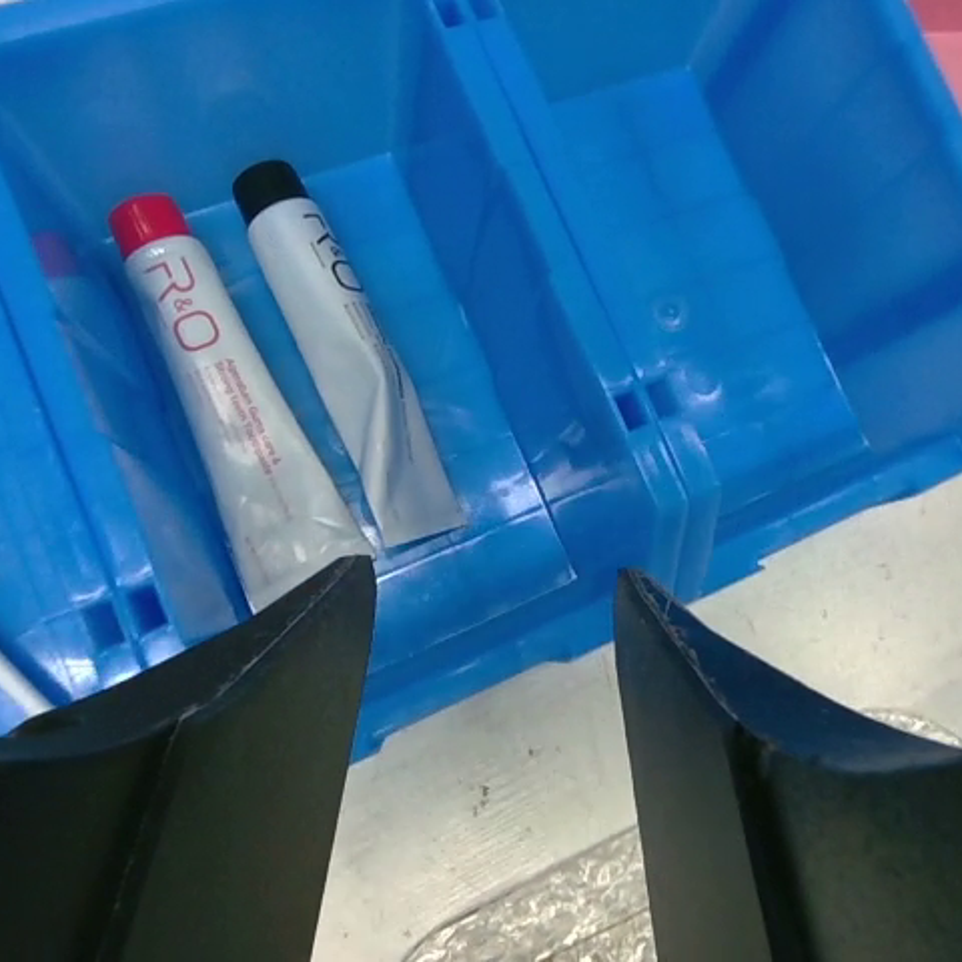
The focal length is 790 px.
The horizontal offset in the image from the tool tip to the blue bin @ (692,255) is 8.2 cm to the right.
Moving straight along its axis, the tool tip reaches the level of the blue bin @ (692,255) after 23.1 cm.
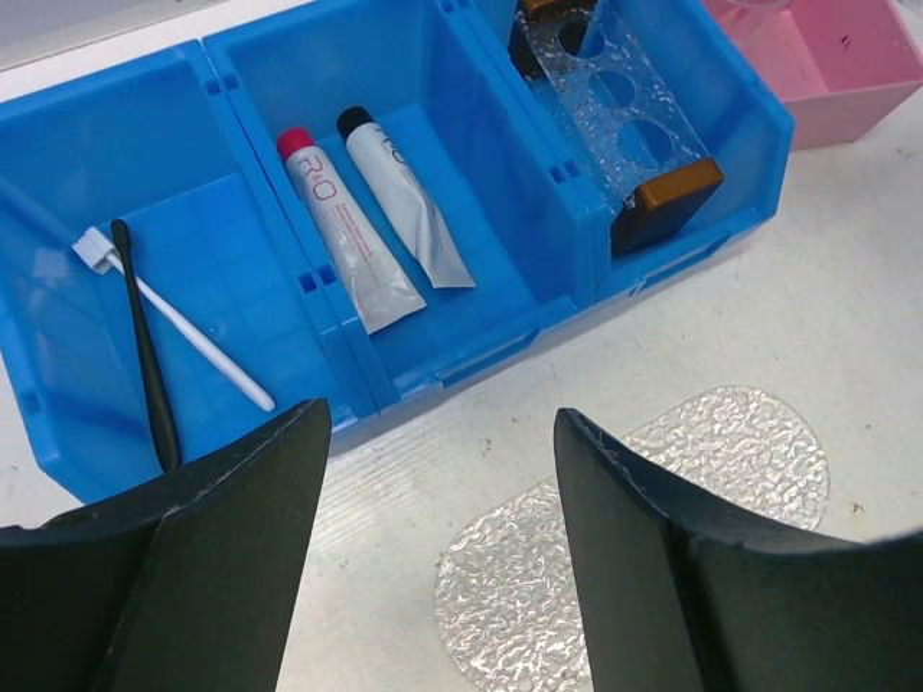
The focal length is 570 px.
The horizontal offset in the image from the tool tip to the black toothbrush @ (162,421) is 18.3 cm to the left.
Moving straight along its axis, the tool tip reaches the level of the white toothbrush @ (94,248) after 20.8 cm.
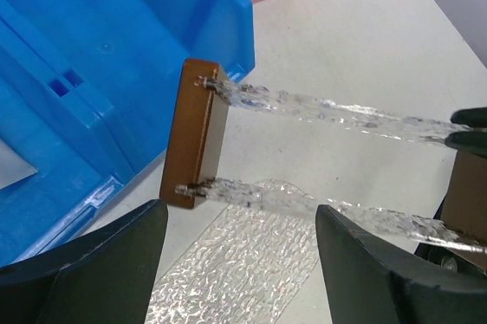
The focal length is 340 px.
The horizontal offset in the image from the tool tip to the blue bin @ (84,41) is 15.3 cm to the left.
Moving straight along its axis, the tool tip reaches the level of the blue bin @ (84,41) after 20.8 cm.
